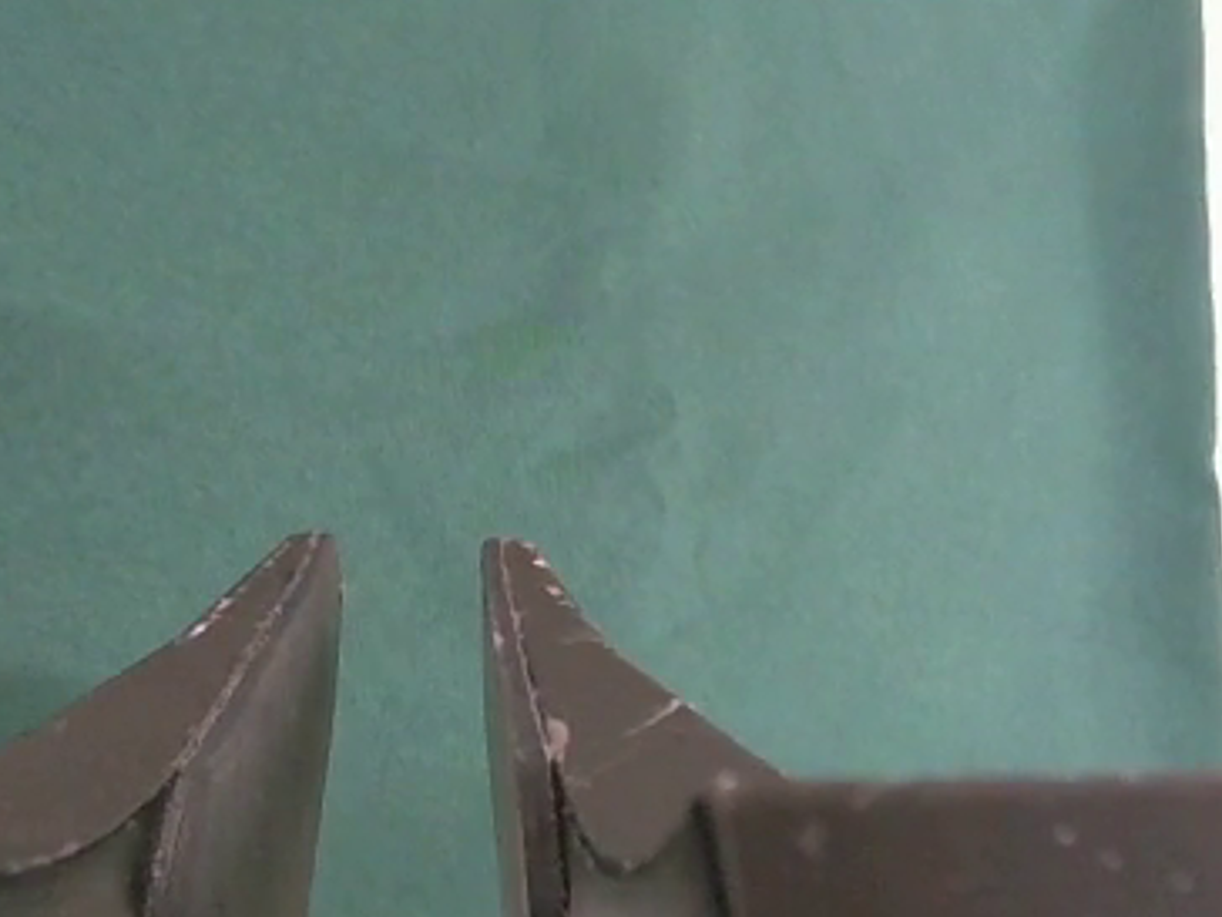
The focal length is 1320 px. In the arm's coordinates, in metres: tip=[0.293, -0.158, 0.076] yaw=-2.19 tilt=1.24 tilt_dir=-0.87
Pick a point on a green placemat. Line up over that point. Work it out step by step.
Green placemat: at (72, 102)
Spot straight below the gripper: (183, 625)
Error right in the image ≈ -0.024 m
Error up in the image ≈ 0.081 m
Image right, in the arm's axes = (cos(yaw), sin(yaw)) = (cos(-2.19), sin(-2.19)) = (-0.580, -0.814)
Image up, in the arm's axes = (-sin(yaw), cos(yaw)) = (0.814, -0.580)
Move = error right · image right + error up · image up = -0.024 · (-0.580, -0.814) + 0.081 · (0.814, -0.580) = (0.080, -0.027) m
New position = tip + move = (0.293, -0.158) + (0.080, -0.027) = (0.373, -0.185) m
Distance to move = √(0.080² + (-0.027)²) = 0.084 m
Lined up before moving (within 0.02 m)? 0.084 ≥ 0.02, so no
